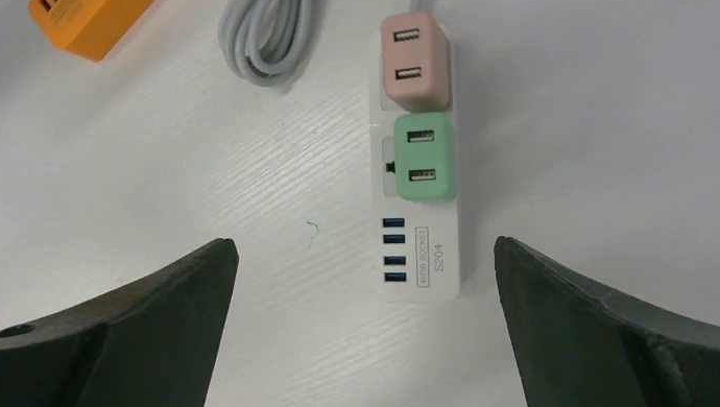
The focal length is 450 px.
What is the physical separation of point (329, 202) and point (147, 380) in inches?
8.28

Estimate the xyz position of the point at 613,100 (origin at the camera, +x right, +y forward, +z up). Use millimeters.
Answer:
(145, 253, 59)

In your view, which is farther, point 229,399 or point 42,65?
point 42,65

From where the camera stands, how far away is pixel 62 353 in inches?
2.63

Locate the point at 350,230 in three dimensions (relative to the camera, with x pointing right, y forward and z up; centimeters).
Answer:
(-0.6, 29.5, -1.7)

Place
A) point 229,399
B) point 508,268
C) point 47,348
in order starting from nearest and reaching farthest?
point 47,348, point 508,268, point 229,399

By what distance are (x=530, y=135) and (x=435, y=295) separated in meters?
0.110

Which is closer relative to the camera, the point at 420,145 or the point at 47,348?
the point at 47,348

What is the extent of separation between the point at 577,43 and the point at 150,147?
0.294 metres

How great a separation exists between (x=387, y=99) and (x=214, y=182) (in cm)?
14.0

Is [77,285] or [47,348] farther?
[77,285]

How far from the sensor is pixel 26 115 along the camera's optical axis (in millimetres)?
360

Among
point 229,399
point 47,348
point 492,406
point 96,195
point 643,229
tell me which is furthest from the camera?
point 96,195

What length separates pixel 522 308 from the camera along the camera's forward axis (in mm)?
122

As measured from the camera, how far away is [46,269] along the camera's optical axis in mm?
358

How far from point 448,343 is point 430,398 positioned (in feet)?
0.121

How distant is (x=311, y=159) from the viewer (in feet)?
0.984

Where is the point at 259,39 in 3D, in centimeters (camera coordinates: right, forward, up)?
(-6.1, 27.1, 9.9)

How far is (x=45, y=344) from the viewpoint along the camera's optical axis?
0.215ft

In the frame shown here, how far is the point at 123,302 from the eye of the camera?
0.304ft

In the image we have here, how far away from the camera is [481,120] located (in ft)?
0.892

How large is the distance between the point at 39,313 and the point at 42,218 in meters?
0.076

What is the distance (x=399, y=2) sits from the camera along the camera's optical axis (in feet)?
0.926
